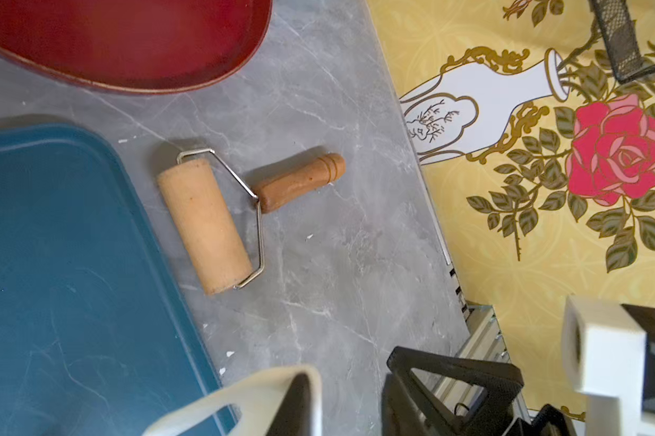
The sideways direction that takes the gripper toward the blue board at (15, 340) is left.
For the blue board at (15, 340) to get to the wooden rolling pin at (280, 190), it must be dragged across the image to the right.
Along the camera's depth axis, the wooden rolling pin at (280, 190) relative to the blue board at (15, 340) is farther.
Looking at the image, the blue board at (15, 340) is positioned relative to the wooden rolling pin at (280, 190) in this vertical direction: down.
